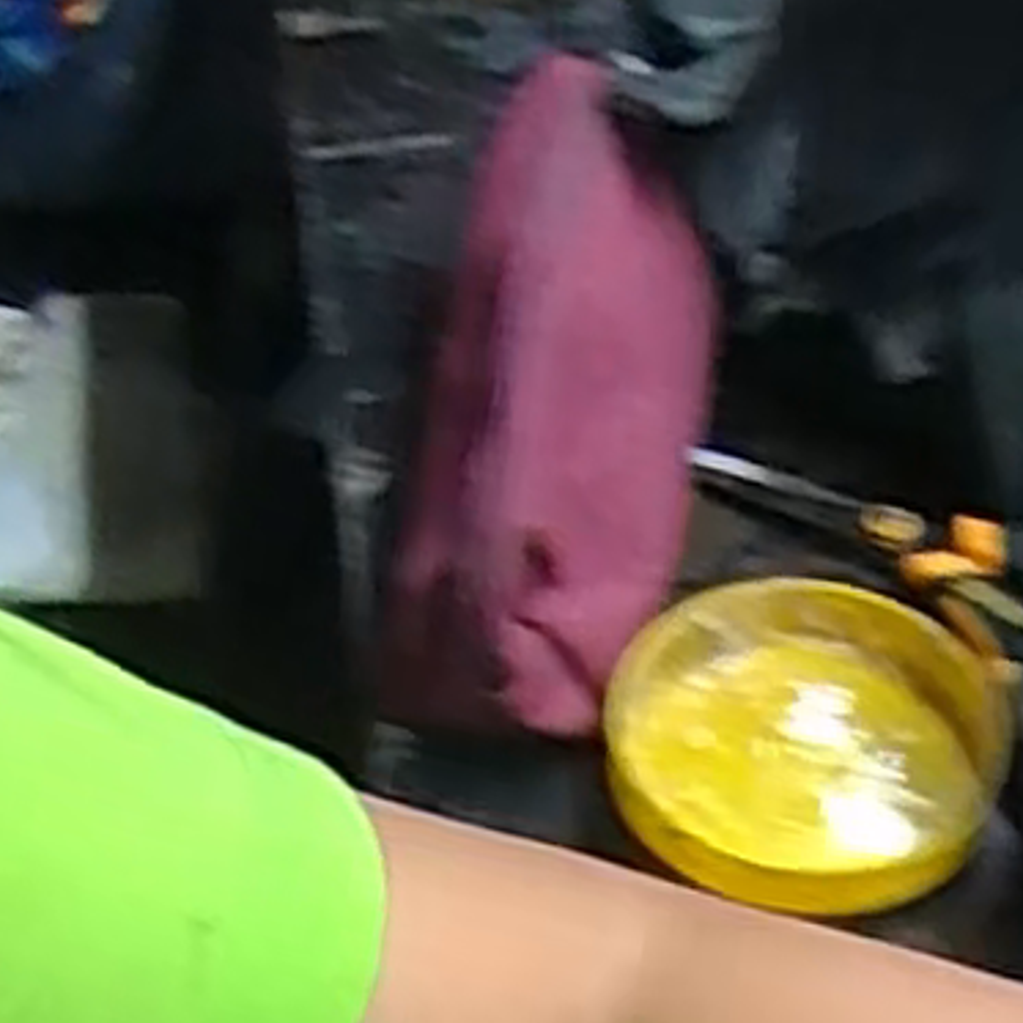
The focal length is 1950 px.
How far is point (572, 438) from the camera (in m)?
0.505
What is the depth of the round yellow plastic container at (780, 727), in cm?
48.8
